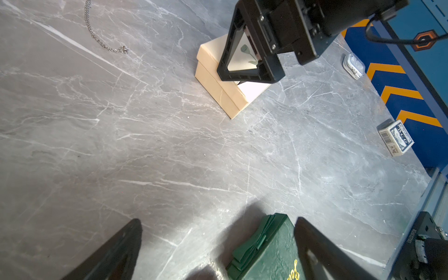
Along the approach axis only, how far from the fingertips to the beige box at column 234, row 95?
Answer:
14.3 centimeters
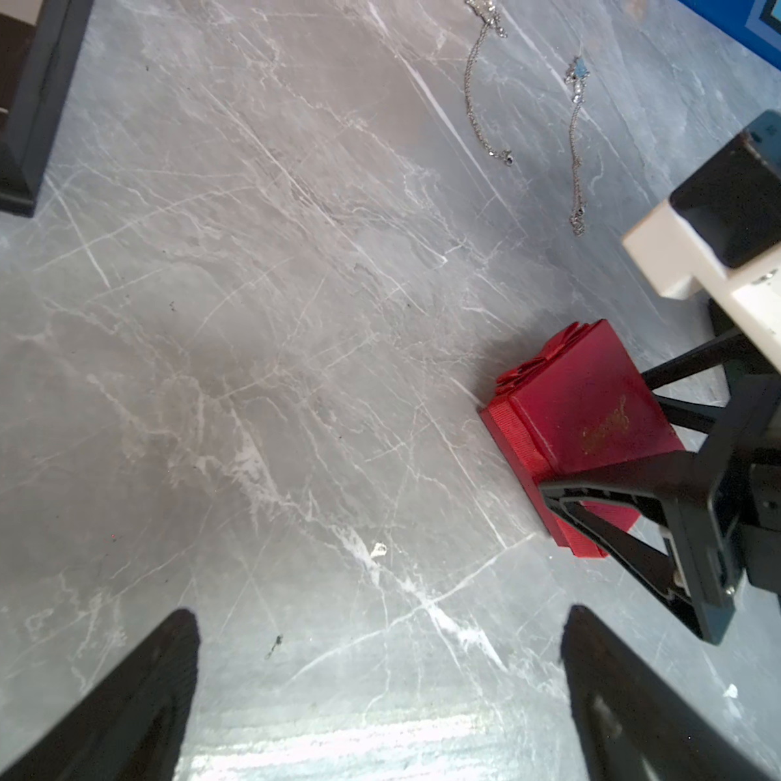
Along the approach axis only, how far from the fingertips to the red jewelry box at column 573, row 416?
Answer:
12.2 centimeters
